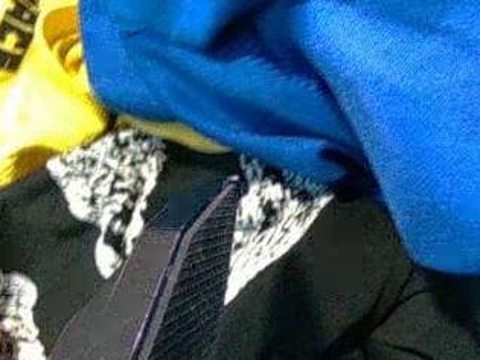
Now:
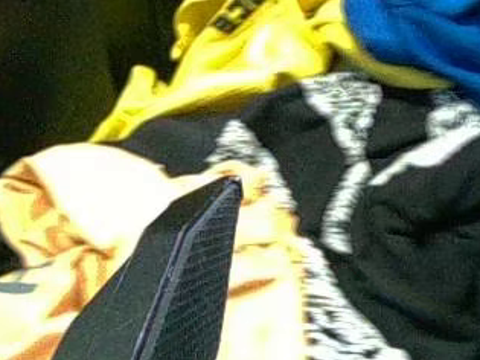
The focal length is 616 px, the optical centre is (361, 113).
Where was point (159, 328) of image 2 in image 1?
on the gripper
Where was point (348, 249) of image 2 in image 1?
out of view
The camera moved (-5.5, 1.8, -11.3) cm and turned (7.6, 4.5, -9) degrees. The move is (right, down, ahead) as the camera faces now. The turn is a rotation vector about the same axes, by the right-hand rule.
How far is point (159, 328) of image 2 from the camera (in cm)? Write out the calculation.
Match in image 1: it moves with the camera, so can't triangulate
Depth ≈ 7.2 cm
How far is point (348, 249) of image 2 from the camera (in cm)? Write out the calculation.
Match in image 1: out of view, so can't triangulate
Depth ≈ 24.4 cm
